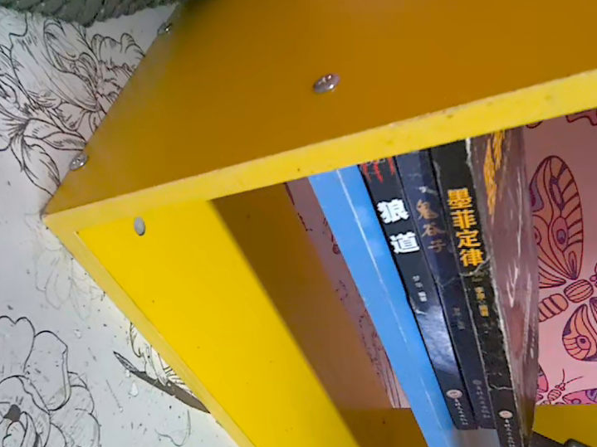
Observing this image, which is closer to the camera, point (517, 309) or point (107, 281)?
point (107, 281)

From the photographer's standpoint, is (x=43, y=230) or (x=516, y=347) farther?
(x=516, y=347)

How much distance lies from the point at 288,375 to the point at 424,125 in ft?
0.956

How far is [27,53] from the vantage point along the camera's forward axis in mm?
268

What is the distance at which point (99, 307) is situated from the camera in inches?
11.03

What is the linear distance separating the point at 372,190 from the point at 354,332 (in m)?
0.384

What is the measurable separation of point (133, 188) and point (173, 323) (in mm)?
103

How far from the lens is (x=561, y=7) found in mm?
195

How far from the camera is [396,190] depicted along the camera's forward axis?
0.234 metres

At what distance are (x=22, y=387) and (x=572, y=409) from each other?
0.563m

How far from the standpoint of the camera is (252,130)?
0.753 ft

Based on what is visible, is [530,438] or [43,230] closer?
[43,230]

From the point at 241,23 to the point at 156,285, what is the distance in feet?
0.471

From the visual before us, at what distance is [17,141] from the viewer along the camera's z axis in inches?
9.96

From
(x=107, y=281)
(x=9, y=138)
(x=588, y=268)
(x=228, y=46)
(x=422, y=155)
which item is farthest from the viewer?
(x=588, y=268)

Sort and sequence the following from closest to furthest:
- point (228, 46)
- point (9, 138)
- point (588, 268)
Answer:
point (9, 138), point (228, 46), point (588, 268)

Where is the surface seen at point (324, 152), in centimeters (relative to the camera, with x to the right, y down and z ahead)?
(0.8, -2.2, 20.2)

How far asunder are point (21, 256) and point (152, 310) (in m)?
0.079

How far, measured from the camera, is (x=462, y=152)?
21.2 centimetres

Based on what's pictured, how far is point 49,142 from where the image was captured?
270 millimetres

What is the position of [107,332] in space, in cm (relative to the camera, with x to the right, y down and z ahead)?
(-10.1, 5.4, 28.2)

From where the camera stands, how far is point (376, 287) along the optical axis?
0.248 m

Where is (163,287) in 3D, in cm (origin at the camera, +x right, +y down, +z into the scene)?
(-7.9, 3.5, 31.3)
